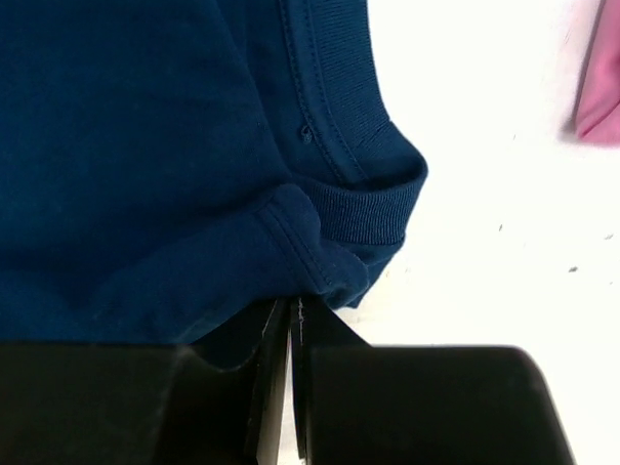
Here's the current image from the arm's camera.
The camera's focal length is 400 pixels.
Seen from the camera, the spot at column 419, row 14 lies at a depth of 12.8 centimetres.
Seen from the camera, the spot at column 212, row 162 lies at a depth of 12.8 centimetres.
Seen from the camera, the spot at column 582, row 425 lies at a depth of 23.6 centimetres.
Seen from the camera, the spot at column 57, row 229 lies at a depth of 12.5 centimetres.
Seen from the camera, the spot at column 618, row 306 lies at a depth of 20.5 centimetres.
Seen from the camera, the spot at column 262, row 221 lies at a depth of 12.8 centimetres.
